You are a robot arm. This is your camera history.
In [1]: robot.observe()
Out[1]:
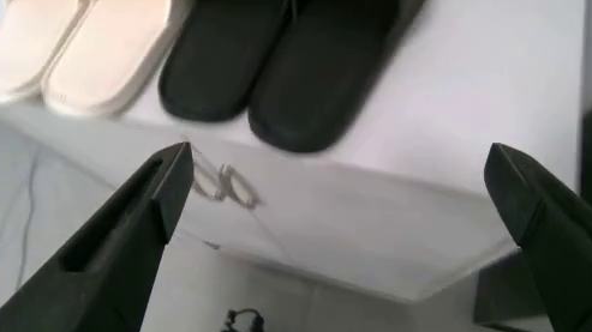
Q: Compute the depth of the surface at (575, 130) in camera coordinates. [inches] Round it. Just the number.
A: 11
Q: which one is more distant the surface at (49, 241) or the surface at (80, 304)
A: surface at (49, 241)
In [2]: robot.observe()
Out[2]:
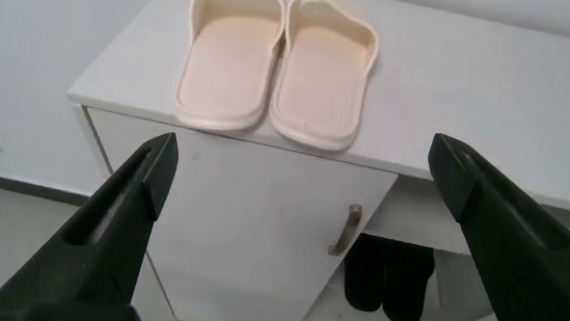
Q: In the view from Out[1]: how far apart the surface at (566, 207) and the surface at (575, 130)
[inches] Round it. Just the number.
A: 9
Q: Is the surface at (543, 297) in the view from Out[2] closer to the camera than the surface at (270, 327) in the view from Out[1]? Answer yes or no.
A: yes
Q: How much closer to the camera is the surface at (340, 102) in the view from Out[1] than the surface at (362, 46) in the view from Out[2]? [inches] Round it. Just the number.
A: 2
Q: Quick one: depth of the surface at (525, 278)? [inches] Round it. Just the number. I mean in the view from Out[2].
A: 3
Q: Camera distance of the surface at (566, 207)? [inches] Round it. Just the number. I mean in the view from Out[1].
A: 4
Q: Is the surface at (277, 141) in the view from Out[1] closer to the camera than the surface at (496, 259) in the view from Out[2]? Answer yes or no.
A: no
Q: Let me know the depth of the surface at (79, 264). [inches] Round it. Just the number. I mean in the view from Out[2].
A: 3
